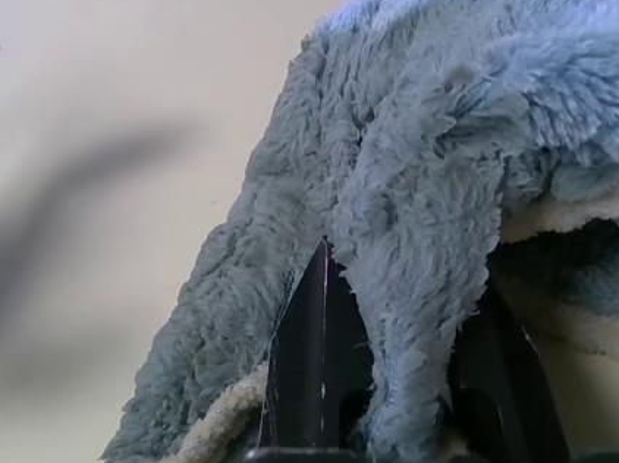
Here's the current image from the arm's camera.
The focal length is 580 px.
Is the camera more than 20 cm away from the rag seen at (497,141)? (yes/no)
no

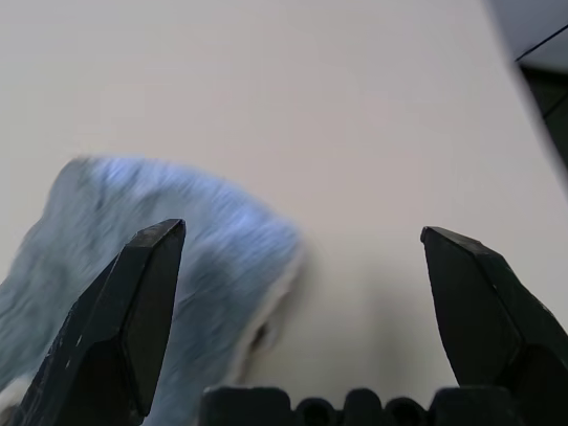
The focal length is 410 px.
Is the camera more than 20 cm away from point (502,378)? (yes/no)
no

